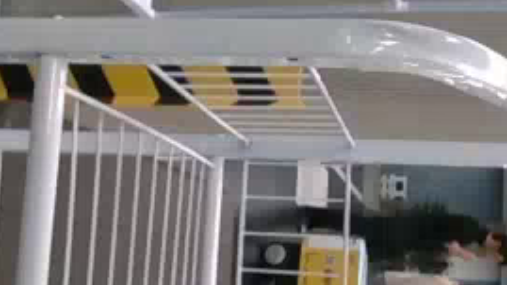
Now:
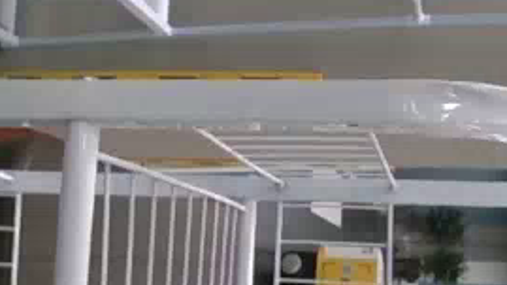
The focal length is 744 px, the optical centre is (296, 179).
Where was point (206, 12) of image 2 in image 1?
out of view
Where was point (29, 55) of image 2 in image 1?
hidden
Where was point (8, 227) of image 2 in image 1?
out of view
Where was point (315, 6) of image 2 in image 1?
out of view
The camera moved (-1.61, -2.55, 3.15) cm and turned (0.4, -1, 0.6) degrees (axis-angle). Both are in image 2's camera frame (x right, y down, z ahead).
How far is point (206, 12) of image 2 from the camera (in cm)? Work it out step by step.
Match in image 1: out of view, so can't triangulate
Depth ≈ 164.7 cm
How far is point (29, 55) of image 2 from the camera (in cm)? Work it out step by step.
Match in image 1: hidden, so can't triangulate
Depth ≈ 171.6 cm
